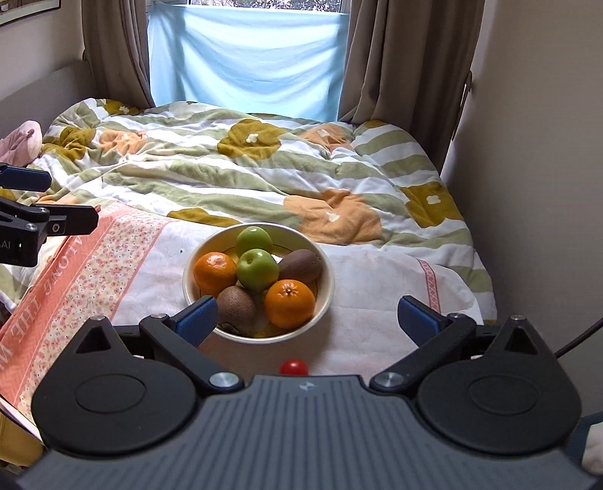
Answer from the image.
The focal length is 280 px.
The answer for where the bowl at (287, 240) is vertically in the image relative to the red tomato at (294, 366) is up.
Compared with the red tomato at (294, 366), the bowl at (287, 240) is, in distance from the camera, farther.
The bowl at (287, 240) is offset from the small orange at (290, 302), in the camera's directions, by 1.0 centimeters left, 6.7 centimeters up and 11.7 centimeters forward.
